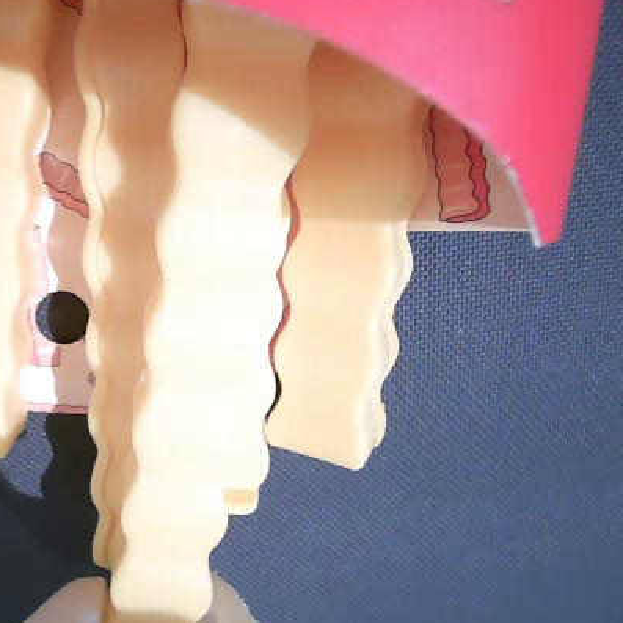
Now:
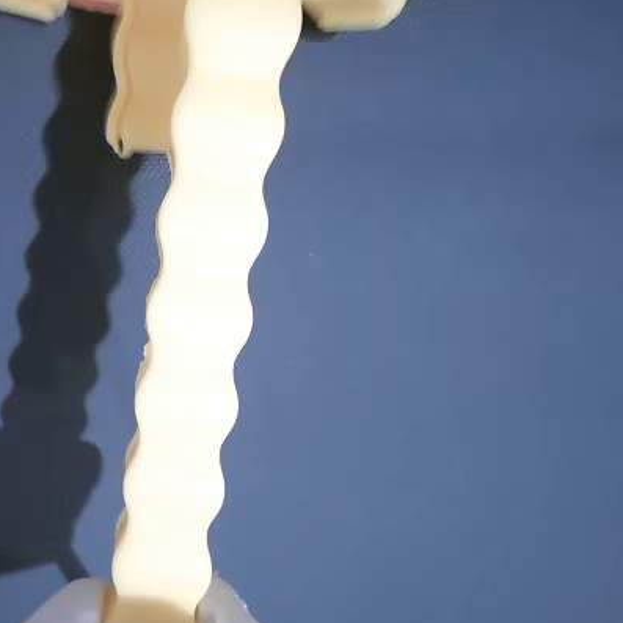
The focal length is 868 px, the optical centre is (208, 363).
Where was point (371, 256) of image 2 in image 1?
[387, 610]
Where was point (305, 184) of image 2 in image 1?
[319, 557]
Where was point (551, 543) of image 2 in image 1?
out of view
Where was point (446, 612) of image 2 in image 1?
out of view
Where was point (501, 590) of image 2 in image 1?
out of view
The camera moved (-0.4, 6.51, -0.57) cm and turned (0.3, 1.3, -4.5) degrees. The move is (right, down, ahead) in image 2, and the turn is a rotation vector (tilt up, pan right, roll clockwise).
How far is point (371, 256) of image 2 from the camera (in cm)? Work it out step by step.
In image 1: (387, 610)
Lens distortion: too large to triangulate
Depth ≈ 14.9 cm
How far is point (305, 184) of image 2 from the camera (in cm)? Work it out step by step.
In image 1: (319, 557)
Lens distortion: small
Without the rotation = (319, 557) rotated by (-0.3, -1.3, 4.5) degrees = (283, 569)
Disparity in y = 569 - 184 = 385 px
Pixels from centre = 569 - 363 = 206 px
Depth = (focal length × move down - pixels from centre × move ahead) / disparity = (868 × 6.51 - 206 × (-0.57)) / 385 = (5650.68 - (-117.42)) / 385 = 5768.1 / 385 = 15.0 cm
